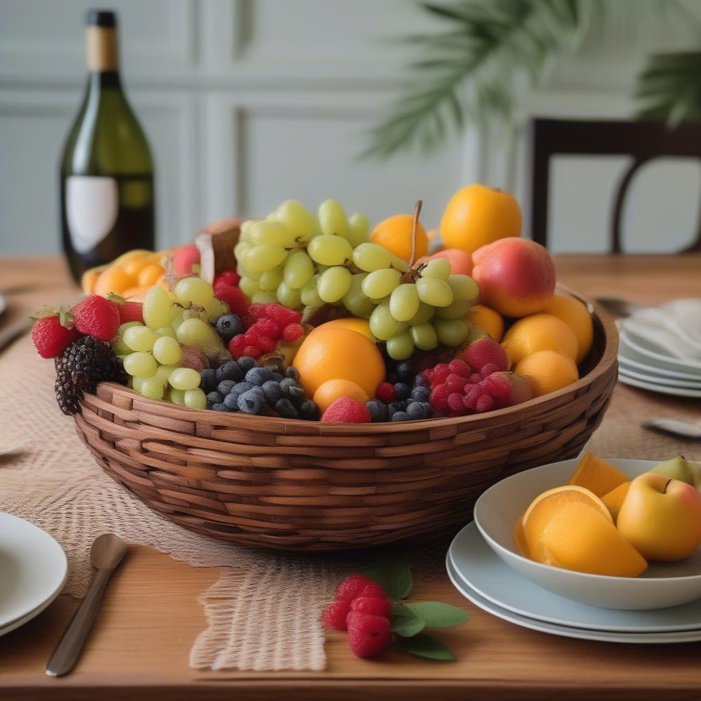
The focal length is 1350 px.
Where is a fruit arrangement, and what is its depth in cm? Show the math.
Pixel: (337, 316)
Edges: (34, 328), (585, 308)
Span in pixels = √((585 - 34)² + (328 - 308)²) = 551 px
Physical span ≈ 38.4 cm
Distance from the camera = focal length · physical span / span in pixels = 1350 · 38.4 / 551 = 94.1 cm
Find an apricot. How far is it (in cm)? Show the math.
Pixel: (514, 276)
Edges: (472, 255), (552, 296)
Span in pixels = √((552 - 472)² + (296 - 255)²) = 90 px
Physical span ≈ 6.6 cm
Distance from the camera = focal length · physical span / span in pixels = 1350 · 6.6 / 90 = 99.0 cm
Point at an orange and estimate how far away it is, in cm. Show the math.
Pixel: (585, 543)
Edges: (526, 536), (645, 561)
Span in pixels = √((645 - 526)² + (561 - 536)²) = 122 px
Physical span ≈ 6.9 cm
Distance from the camera = focal length · physical span / span in pixels = 1350 · 6.9 / 122 = 76.4 cm
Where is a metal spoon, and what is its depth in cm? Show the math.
Pixel: (90, 604)
Edges: (57, 676), (116, 535)
Span in pixels = √((116 - 57)² + (676 - 535)²) = 153 px
Physical span ≈ 8.9 cm
Distance from the camera = focal length · physical span / span in pixels = 1350 · 8.9 / 153 = 78.5 cm
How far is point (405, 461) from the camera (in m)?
0.800
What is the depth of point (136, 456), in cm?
83.7
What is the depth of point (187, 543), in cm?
89.0
